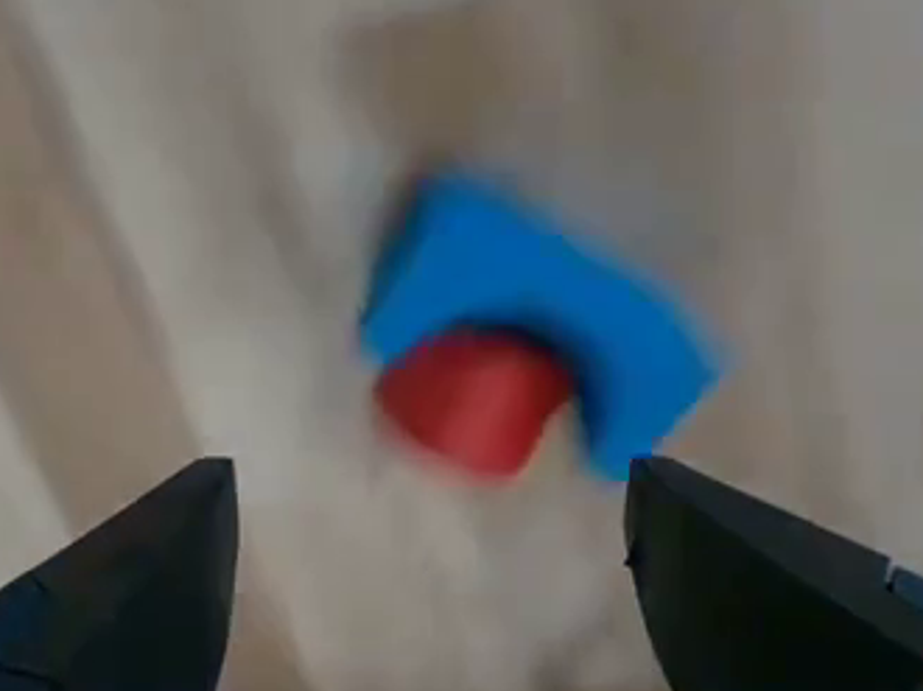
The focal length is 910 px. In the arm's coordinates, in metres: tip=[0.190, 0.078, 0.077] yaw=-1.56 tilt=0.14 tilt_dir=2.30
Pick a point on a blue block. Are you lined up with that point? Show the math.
Blue block: at (566, 311)
Where the gripper would land: (450, 298)
Gap right in the image ≈ 0.020 m
Gap up in the image ≈ -0.002 m
Image right, in the arm's axes = (cos(yaw), sin(yaw)) = (cos(-1.56), sin(-1.56)) = (0.011, -1.000)
Image up, in the arm's axes = (-sin(yaw), cos(yaw)) = (1.000, 0.011)
Move = gap right × image right + gap up × image up = 0.020 × (0.011, -1.000) + (-0.002) × (1.000, 0.011) = (-0.002, -0.020) m
Goal = tip + move = (0.190, 0.078) + (-0.002, -0.020) = (0.188, 0.058) m
Length of the move = √((-0.002)² + (-0.020)²) = 0.02010 m
Lined up (within 0.02 m)? 0.02010 ≥ 0.02, so no
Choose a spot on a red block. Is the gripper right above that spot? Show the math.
Red block: at (476, 401)
Where the gripper would land: (450, 298)
Gap right in the image ≈ 0.006 m
Gap up in the image ≈ -0.023 m
Image right, in the arm's axes = (cos(yaw), sin(yaw)) = (cos(-1.56), sin(-1.56)) = (0.011, -1.000)
Image up, in the arm's axes = (-sin(yaw), cos(yaw)) = (1.000, 0.011)
Move = gap right × image right + gap up × image up = 0.006 × (0.011, -1.000) + (-0.023) × (1.000, 0.011) = (-0.023, -0.006) m
Goal = tip + move = (0.190, 0.078) + (-0.023, -0.006) = (0.167, 0.072) m
Length of the move = √((-0.023)² + (-0.006)²) = 0.024 m
Lined up (within 0.02 m)? 0.024 ≥ 0.02, so no
